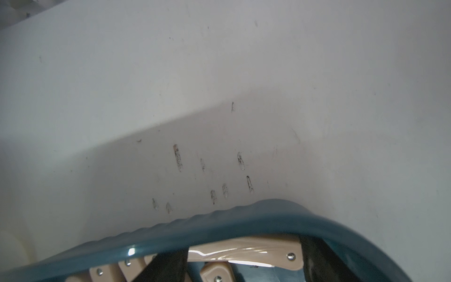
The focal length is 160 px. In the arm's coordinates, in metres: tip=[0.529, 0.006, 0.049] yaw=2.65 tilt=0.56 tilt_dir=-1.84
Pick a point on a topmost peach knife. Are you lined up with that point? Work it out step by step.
Topmost peach knife: at (244, 253)
Spot straight below the gripper: (242, 218)
Error right in the image: about 0.002 m
Error up in the image: about -0.017 m
Image right, in the arm's axes = (cos(yaw), sin(yaw)) = (cos(2.65), sin(2.65)) = (-0.882, 0.472)
Image up, in the arm's axes = (-sin(yaw), cos(yaw)) = (-0.472, -0.882)
Move = error right * image right + error up * image up = 0.002 * (-0.882, 0.472) + (-0.017) * (-0.472, -0.882) = (0.006, 0.016) m
Goal = tip + move = (0.529, 0.006) + (0.006, 0.016) = (0.535, 0.022) m
Distance to move = sqrt(0.006^2 + 0.016^2) = 0.017 m
Lined up (within 0.02 m)? 0.017 < 0.02, so yes
